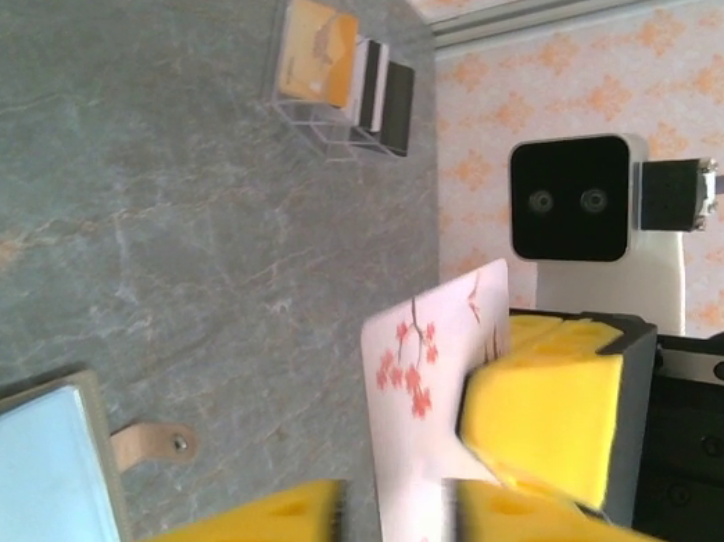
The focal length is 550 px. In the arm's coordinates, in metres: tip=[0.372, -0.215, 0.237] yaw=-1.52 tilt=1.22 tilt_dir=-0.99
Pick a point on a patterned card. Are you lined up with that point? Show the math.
Patterned card: at (429, 341)
Going straight down, the gripper lands at: (378, 501)
Gap right in the picture ≈ 0.011 m
Gap up in the picture ≈ 0.027 m
Picture right, in the arm's axes = (cos(yaw), sin(yaw)) = (cos(-1.52), sin(-1.52)) = (0.051, -0.999)
Picture up, in the arm's axes = (-sin(yaw), cos(yaw)) = (0.999, 0.051)
Move = gap right × picture right + gap up × picture up = 0.011 × (0.051, -0.999) + 0.027 × (0.999, 0.051) = (0.028, -0.010) m
Target = tip + move = (0.372, -0.215) + (0.028, -0.010) = (0.400, -0.225) m
Length of the move = √(0.028² + (-0.010)²) = 0.030 m
Lined up (within 0.02 m)? 0.030 ≥ 0.02, so no
